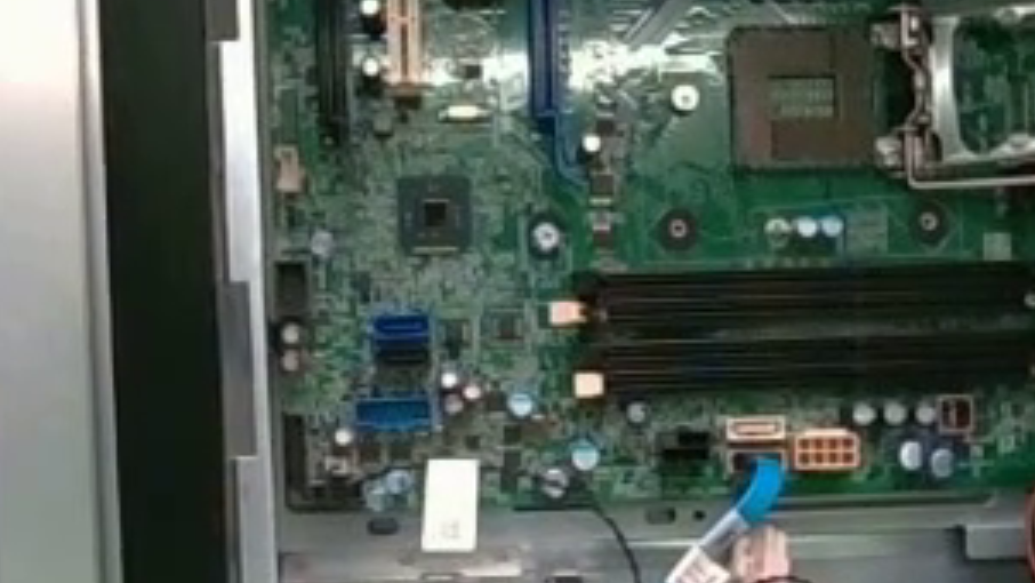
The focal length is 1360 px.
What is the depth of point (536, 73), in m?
0.392
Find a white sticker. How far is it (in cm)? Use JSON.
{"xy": [450, 481], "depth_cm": 34.3}
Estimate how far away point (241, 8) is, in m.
0.247
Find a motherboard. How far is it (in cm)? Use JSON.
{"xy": [618, 234], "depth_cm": 39.7}
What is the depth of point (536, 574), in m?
0.396
